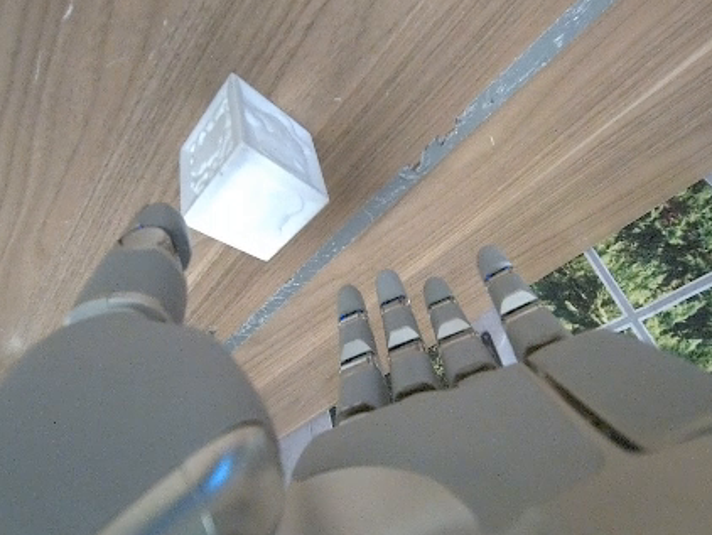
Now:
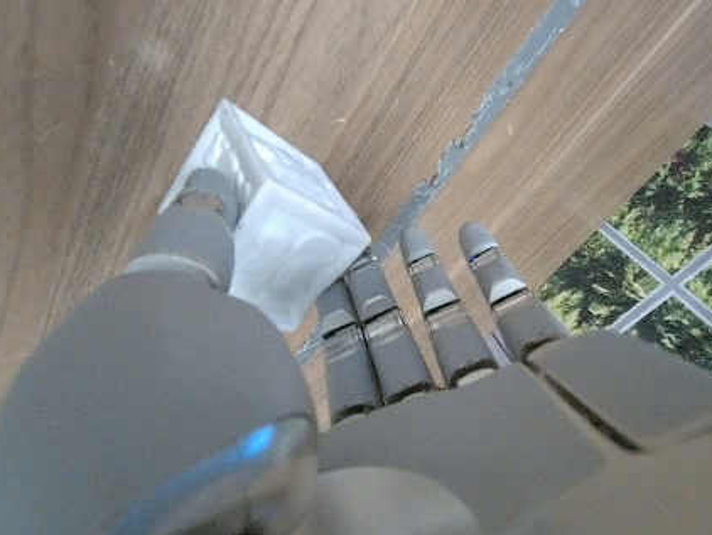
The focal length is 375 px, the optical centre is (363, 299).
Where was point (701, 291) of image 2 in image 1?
[655, 329]
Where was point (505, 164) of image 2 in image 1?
[487, 169]
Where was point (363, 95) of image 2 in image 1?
[358, 83]
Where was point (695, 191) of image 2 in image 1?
[677, 238]
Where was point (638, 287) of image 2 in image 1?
[603, 313]
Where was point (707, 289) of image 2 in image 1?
[661, 329]
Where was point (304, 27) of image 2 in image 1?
[313, 22]
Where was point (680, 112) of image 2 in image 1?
[675, 160]
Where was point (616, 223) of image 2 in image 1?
[601, 251]
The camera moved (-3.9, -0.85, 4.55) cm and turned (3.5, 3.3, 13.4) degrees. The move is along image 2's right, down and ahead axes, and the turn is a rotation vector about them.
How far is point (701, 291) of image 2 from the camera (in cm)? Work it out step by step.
In image 1: (655, 329)
Lens distortion: small
Corrected for the turn = (655, 329) rotated by (-3.5, -3.3, -13.4) degrees = (624, 287)
Disparity in x = 624 - 701 = -77 px
Pixels from centre = 624 - 363 = 261 px
Depth = (focal length × move right - pixels from centre × move ahead) / disparity = (375 × (-3.9) - 261 × 4.55) / (-77) = (-1462.5 - 1187.55) / (-77) = -2650.05 / (-77) = 34.4 cm
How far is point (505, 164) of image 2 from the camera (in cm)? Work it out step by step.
In image 1: (487, 169)
Lens distortion: small, but non-square pixels can throw off triangulation
Depth ≈ 25.2 cm
